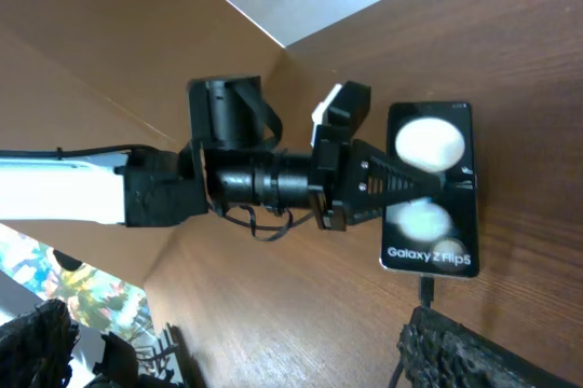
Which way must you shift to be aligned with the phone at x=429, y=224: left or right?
right
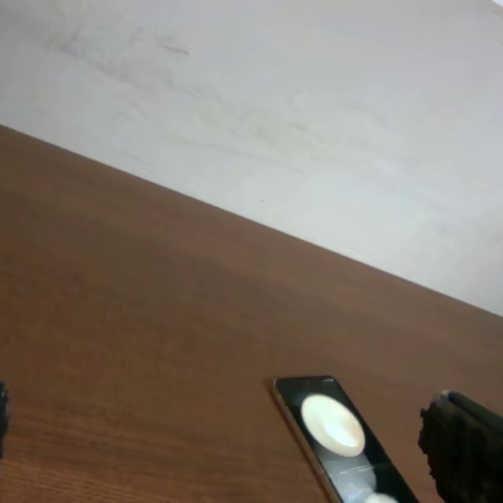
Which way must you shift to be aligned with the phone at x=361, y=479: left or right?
right
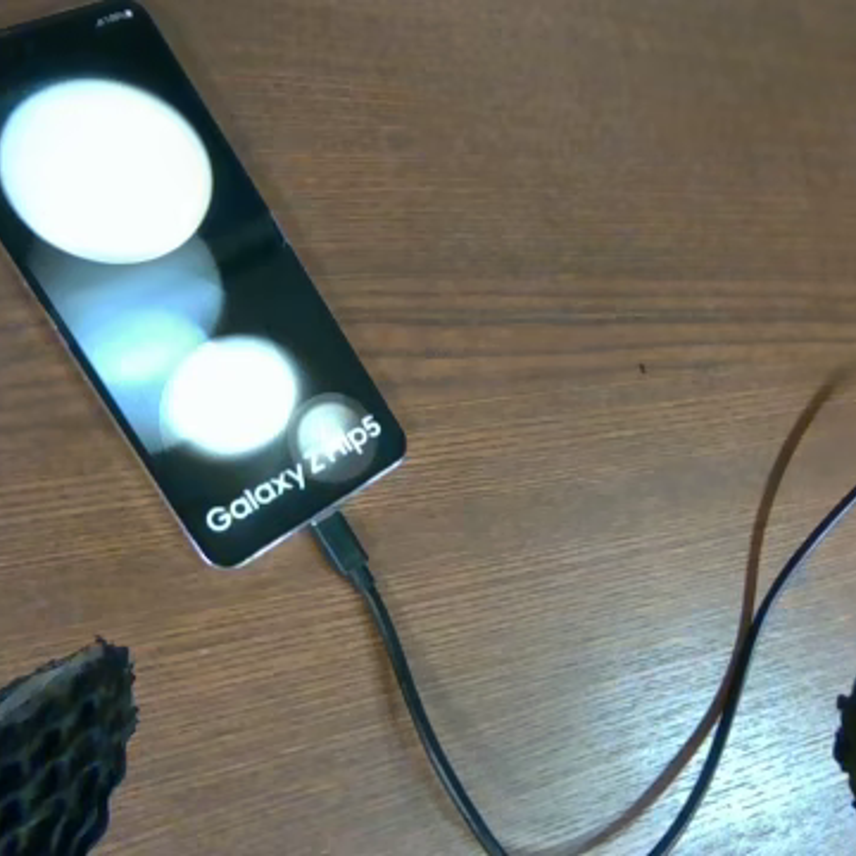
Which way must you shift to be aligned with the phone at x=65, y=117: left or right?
left
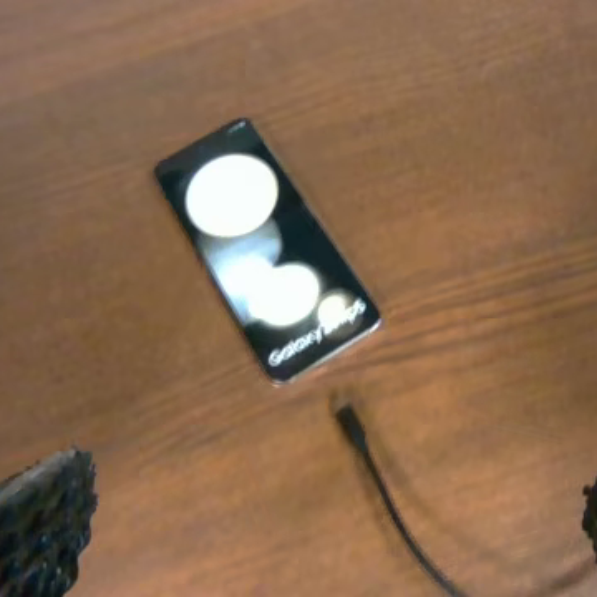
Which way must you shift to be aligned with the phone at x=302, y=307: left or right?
left
